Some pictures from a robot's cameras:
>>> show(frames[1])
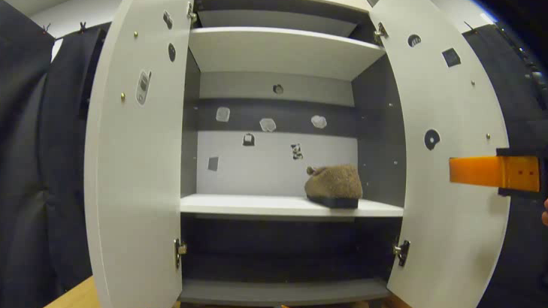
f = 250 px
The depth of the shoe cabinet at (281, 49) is 24.0 inches.
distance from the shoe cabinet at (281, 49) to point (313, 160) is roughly 15.1 inches
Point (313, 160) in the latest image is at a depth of 29.2 inches.
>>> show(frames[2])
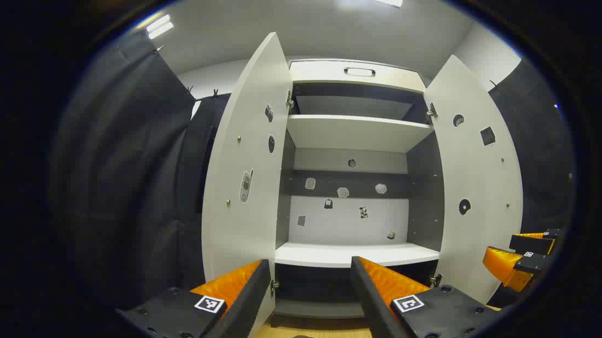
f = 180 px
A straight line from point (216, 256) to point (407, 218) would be 27.8 inches long.
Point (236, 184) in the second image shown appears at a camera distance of 8.9 inches.
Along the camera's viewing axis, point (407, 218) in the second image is 23.6 inches out.
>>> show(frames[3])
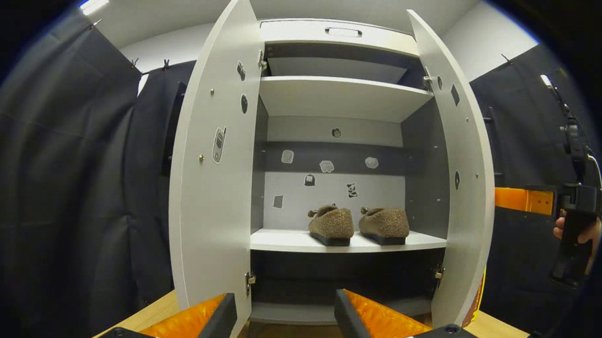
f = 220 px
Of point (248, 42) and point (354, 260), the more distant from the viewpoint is point (354, 260).
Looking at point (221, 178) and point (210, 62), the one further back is point (221, 178).
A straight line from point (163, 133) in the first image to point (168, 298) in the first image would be 13.1 inches long.
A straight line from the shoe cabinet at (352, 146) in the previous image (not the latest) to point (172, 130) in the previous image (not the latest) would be 40.7 inches long.
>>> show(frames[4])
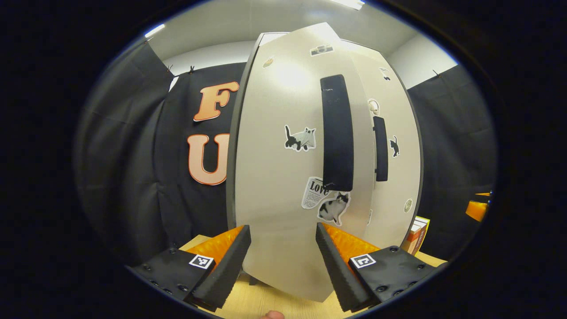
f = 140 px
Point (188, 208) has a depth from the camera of 29.9 inches.
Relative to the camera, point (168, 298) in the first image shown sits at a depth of 12.7 inches.
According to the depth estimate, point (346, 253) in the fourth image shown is 3.1 inches from the camera.
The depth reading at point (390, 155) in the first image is 21.9 inches.
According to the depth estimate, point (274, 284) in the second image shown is 14.8 inches from the camera.
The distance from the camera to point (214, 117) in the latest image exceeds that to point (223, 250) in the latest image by 27.4 inches.
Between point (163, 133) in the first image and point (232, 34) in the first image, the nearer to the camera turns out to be point (163, 133) in the first image.
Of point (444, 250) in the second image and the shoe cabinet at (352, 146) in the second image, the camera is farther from the shoe cabinet at (352, 146) in the second image.
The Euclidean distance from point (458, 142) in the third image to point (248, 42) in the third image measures 20.6 inches.
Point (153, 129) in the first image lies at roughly 12.0 inches from the camera.
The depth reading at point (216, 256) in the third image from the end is 6.3 inches.
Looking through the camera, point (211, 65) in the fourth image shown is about 31.1 inches away.
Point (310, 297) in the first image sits 16.9 inches from the camera.
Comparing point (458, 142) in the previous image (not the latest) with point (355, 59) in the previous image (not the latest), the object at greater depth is point (355, 59) in the previous image (not the latest).
